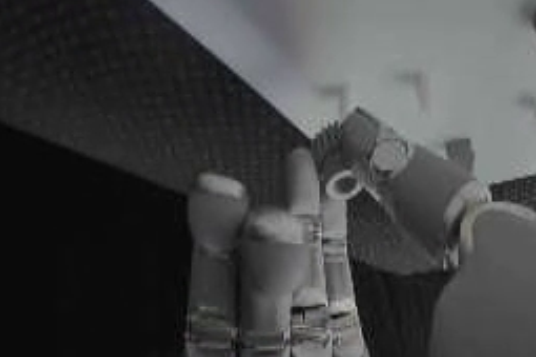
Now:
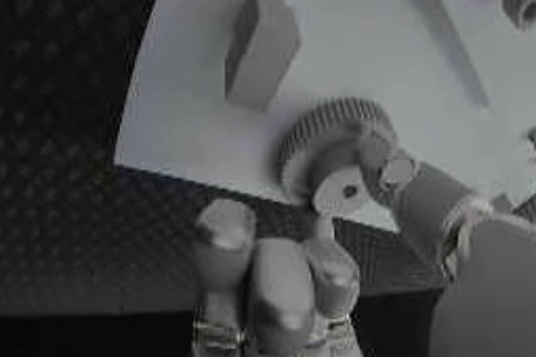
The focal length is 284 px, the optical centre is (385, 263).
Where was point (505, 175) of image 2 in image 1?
[477, 96]
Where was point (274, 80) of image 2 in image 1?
moved
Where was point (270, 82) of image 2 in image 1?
moved
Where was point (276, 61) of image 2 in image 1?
moved
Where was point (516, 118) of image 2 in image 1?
out of view
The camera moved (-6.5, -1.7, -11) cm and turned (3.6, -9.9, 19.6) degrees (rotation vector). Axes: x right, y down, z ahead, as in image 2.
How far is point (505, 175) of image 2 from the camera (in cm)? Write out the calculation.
Same point in image 1: (477, 96)
Lens distortion: too large to triangulate
Depth: about 25.3 cm
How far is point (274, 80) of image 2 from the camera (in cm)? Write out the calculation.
Same point in image 1: it moved, so can't triangulate
Depth: about 6.5 cm
